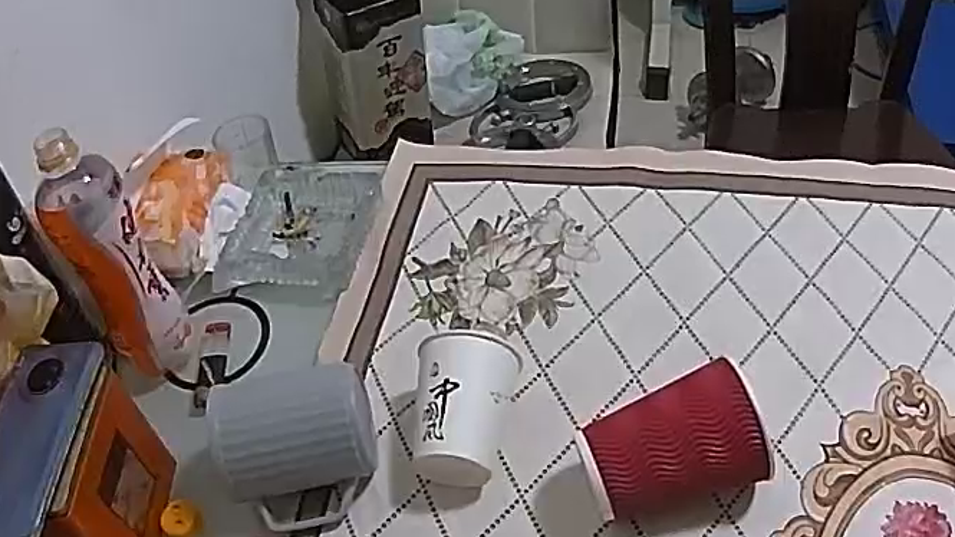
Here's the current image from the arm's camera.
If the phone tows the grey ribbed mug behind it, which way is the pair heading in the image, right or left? left
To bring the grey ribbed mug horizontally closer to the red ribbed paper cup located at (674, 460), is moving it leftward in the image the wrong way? yes
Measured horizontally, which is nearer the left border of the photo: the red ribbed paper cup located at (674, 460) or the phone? the phone
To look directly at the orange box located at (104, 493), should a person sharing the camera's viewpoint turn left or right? left
